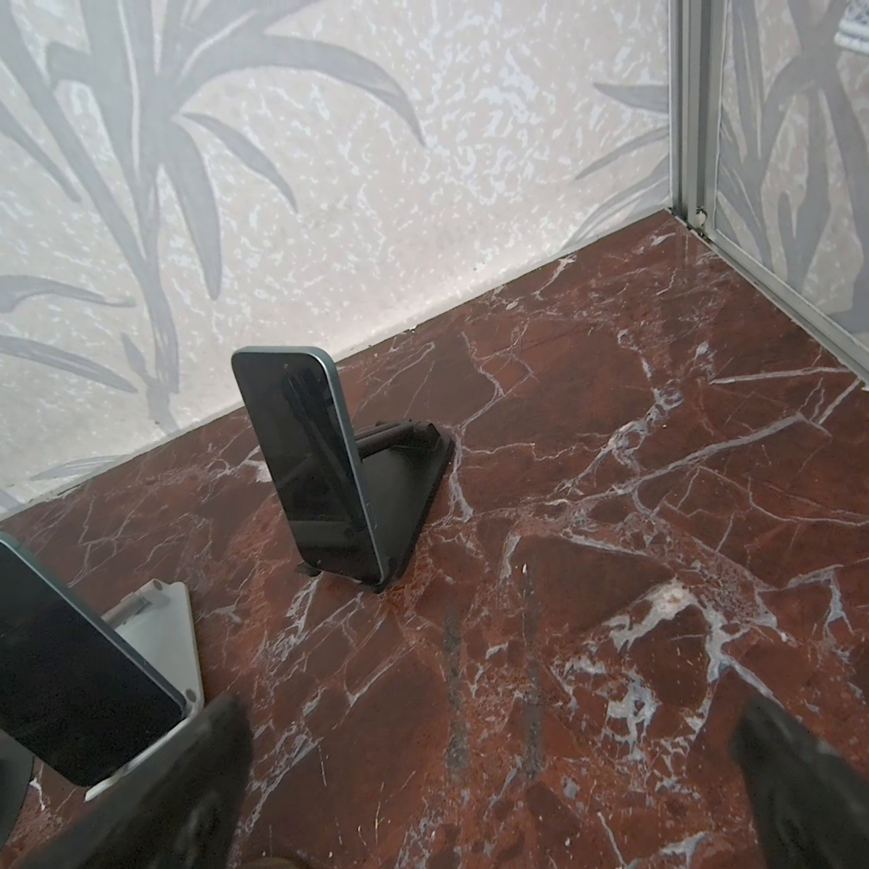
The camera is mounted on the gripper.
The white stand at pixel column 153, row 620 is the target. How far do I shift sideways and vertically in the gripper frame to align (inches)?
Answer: Move the gripper 9.6in left and 7.5in down.
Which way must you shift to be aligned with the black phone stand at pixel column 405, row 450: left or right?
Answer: Easy: left.
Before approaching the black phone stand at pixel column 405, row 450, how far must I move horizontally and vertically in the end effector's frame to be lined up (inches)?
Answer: Move the gripper 2.4in left and 3.8in down.
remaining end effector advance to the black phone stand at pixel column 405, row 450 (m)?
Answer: 0.284m.
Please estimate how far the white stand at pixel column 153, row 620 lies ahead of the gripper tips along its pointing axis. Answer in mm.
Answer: That'd be 210mm.
